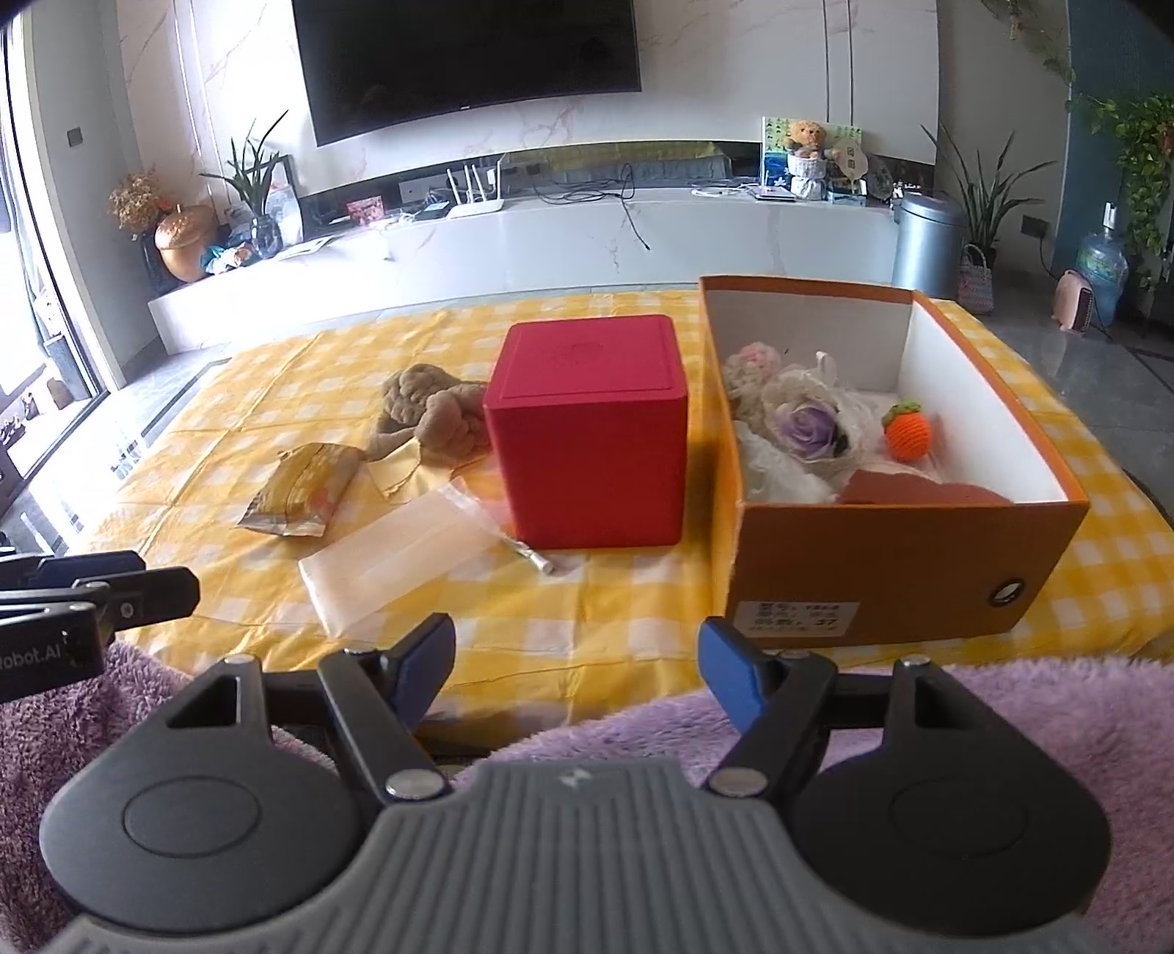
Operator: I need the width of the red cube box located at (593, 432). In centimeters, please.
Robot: The red cube box located at (593, 432): about 11.8 centimetres.
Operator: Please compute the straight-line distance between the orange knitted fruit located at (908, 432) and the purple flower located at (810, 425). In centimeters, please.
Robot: The distance is about 11.1 centimetres.
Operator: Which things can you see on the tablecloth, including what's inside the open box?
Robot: There is a red box, a packaged snack, a clear plastic wrapper, a fuzzy brown item, and an open orange-brown box holding a purple flower, a knitted orange ornament and some pale wrapping.
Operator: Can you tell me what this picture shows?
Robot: A black and grey gripper faces a table in a living room, where a few boxes and small items sit on a checkered cloth in front of a wall-mounted TV.
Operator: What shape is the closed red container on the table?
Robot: It is roughly a cube with a flat, square top.
